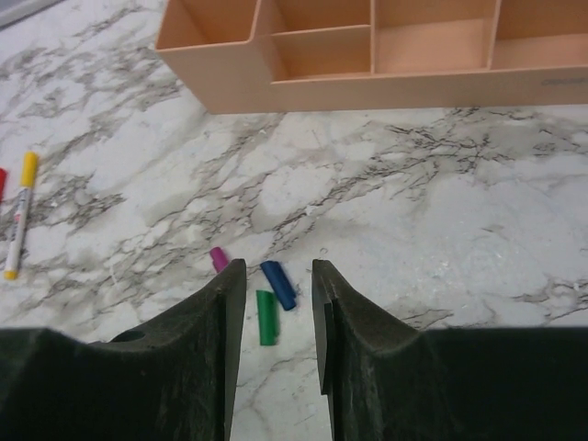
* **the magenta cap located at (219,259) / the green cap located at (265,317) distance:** 0.063 m
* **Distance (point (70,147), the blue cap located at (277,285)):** 0.296 m
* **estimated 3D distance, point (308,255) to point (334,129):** 0.113 m
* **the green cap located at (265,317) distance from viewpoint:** 0.272 m
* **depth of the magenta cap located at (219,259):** 0.297 m
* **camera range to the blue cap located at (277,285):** 0.276 m
